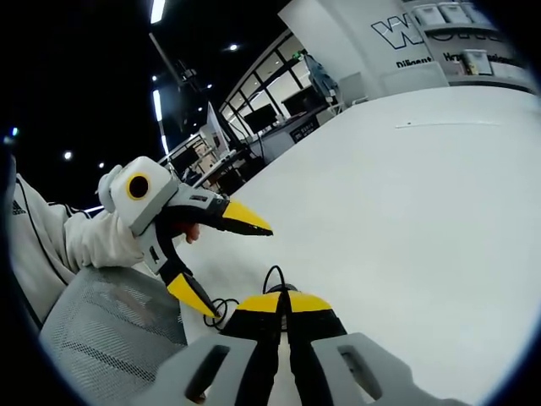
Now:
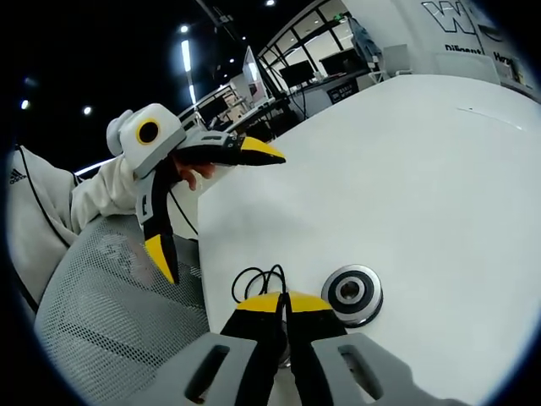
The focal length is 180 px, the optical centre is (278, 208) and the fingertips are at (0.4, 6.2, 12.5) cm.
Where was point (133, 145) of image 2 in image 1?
[125, 201]
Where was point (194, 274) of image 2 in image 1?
[178, 318]
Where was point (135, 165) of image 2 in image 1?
[130, 222]
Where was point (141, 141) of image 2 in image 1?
[132, 197]
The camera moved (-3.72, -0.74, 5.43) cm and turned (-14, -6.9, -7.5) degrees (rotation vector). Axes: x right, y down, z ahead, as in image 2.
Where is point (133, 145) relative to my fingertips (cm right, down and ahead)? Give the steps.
In image 1: (125, 201)
Lens distortion: too large to triangulate
Depth by eye ≈ 13.2 cm
Right of the camera ≈ -15.1 cm
Down from the camera ≈ -6.4 cm
Offset = (right, down, depth) − fingertips = (-15.1, -6.4, 13.2) − (0.4, 6.2, 12.5) = (-15.5, -12.6, 0.7) cm
Would closing now pinch that exact spot? no
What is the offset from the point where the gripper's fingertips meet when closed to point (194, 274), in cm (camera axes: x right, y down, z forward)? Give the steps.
In image 1: (178, 318)
Lens distortion: too large to triangulate
Depth by eye ≈ 25.0 cm
Right of the camera ≈ -13.3 cm
Down from the camera ≈ 10.6 cm
Offset = (right, down, depth) − fingertips = (-13.3, 10.6, 25.0) − (0.4, 6.2, 12.5) = (-13.7, 4.4, 12.5) cm
Would closing now pinch that exact spot? no
